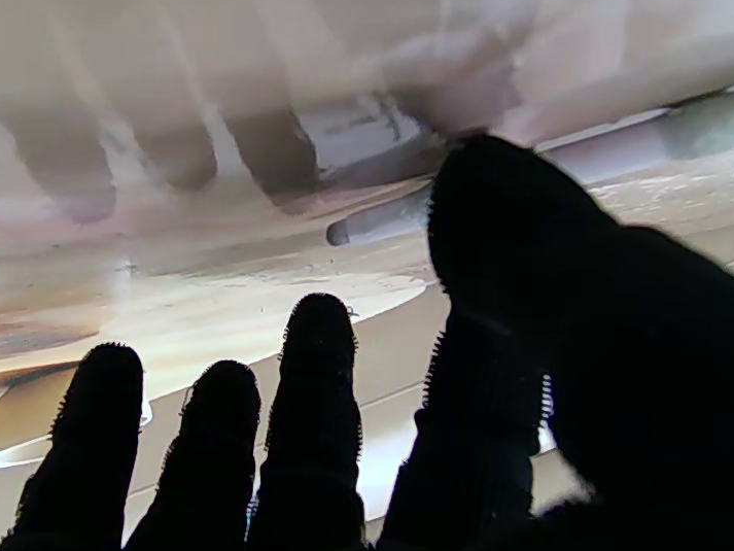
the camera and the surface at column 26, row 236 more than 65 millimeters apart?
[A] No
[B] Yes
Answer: B
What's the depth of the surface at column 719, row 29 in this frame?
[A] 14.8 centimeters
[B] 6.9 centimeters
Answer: B
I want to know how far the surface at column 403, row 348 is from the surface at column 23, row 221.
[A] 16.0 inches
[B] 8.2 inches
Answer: A
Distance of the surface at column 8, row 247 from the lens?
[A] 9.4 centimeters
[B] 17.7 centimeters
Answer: A
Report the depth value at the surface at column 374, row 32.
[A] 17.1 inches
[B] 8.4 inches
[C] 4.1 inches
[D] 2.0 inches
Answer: D
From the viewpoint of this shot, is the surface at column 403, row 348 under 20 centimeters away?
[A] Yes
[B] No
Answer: B
